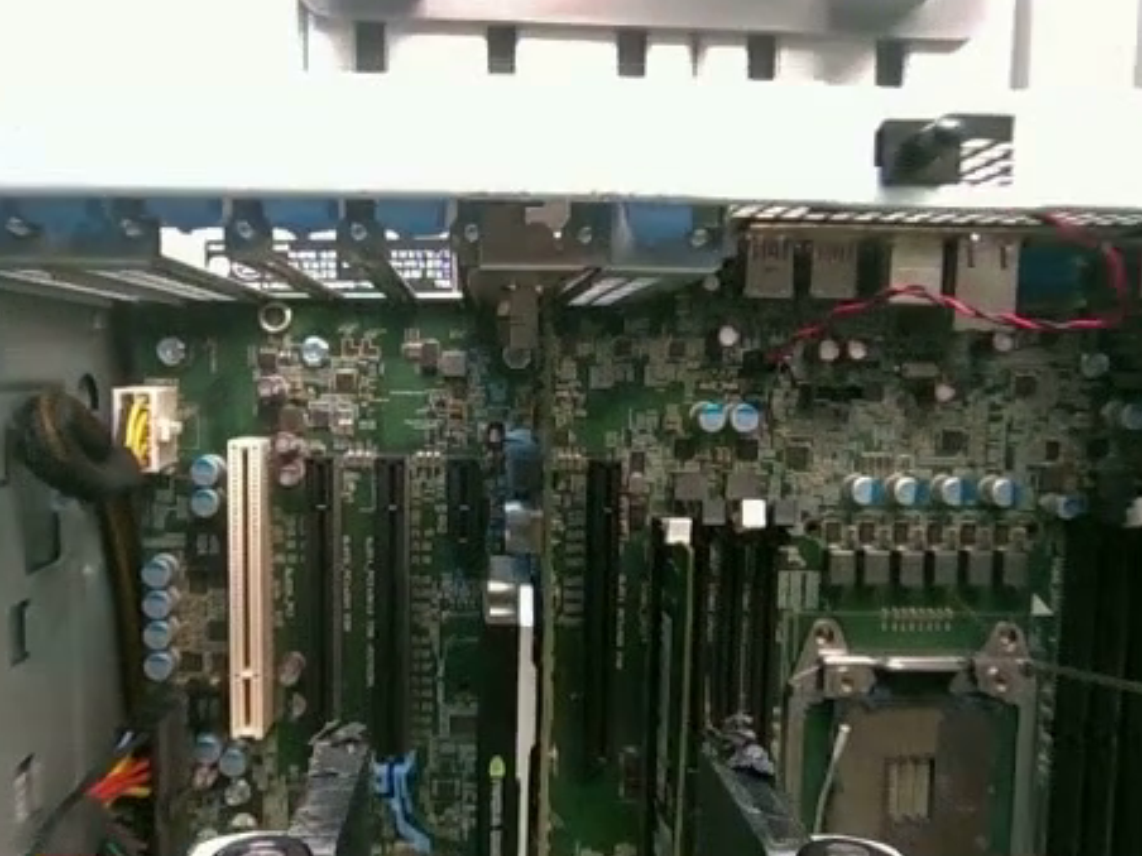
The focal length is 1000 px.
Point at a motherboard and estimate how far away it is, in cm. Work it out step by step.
Location: (769, 498)
Edges: (145, 666), (1062, 607)
Apparent size = √((1062 − 145)² + (666 − 607)²) = 919 px
Actual size ≈ 27.3 cm
Distance = focal length × actual size / apparent size = 1000 × 27.3 / 919 = 29.7 cm
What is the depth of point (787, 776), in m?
0.300
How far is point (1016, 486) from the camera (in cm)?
28.8
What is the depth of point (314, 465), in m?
0.283
